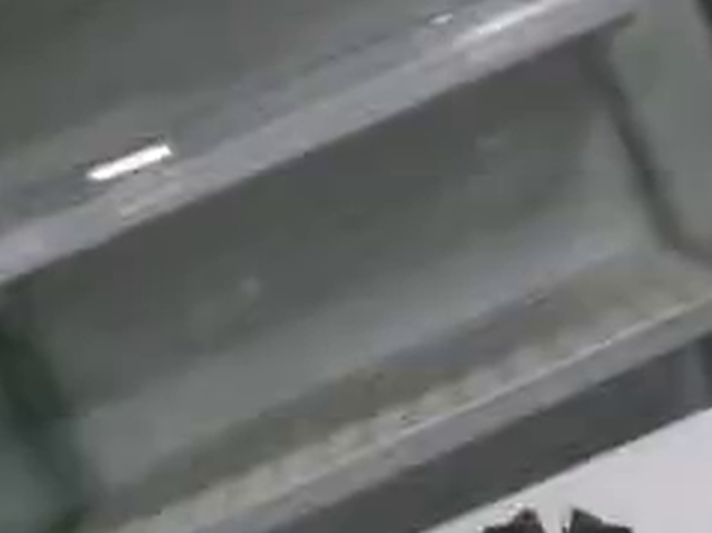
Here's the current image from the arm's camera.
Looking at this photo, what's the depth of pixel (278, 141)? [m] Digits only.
1.080
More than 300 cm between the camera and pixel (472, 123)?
no
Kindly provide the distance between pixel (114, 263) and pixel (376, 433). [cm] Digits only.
51.2
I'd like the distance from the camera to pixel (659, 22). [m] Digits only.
1.073
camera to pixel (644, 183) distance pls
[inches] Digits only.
55.3
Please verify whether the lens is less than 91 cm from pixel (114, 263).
no
